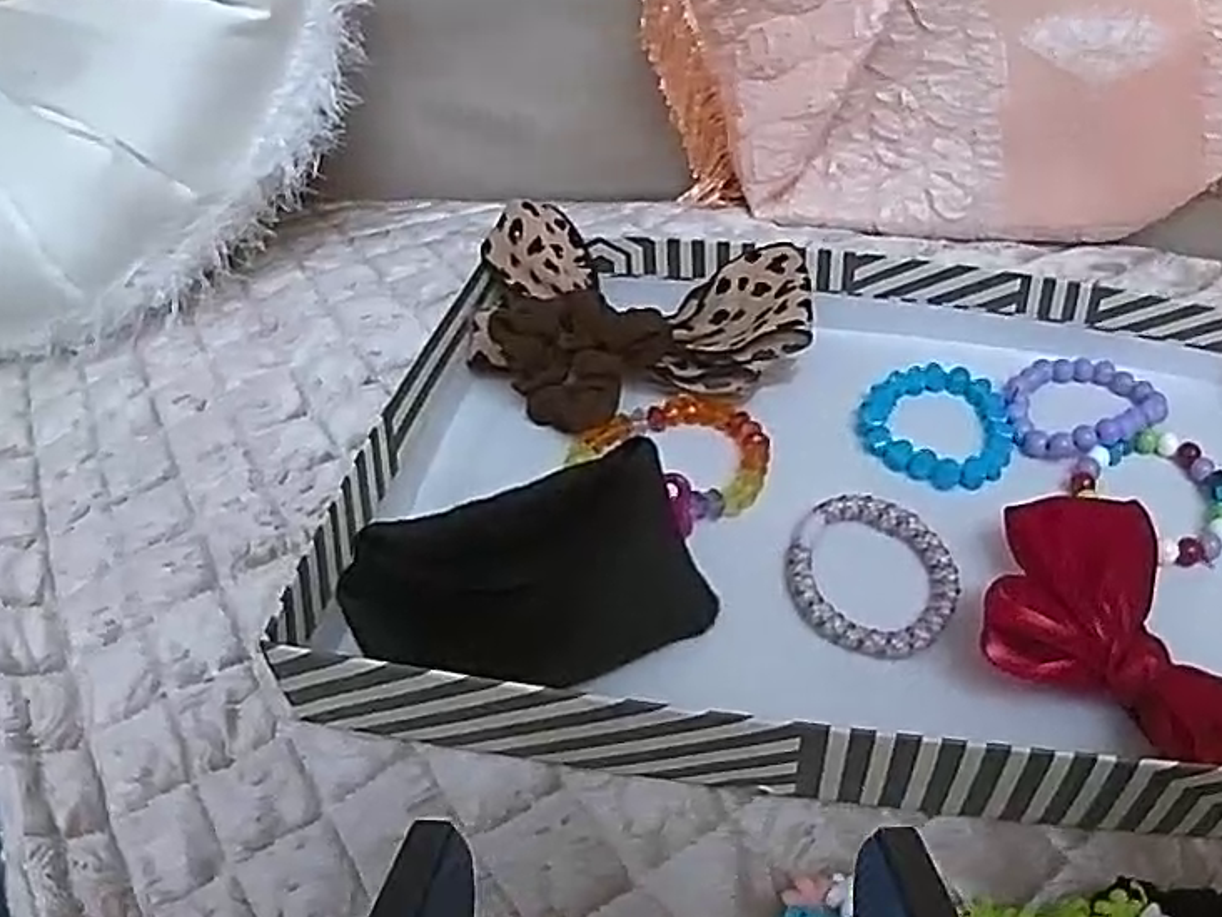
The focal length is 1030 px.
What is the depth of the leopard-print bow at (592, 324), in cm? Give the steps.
Physical size ≈ 10.9 cm
Endpoints: (486, 307), (785, 355)
Apparent size = √((785 − 486)² + (355 − 307)²) = 303 px
Depth = focal length × physical size ÷ apparent size = 1030 × 10.9 ÷ 303 = 37.1 cm
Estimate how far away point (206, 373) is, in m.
0.422
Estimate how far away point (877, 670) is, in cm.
29.4
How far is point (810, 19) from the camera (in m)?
0.429
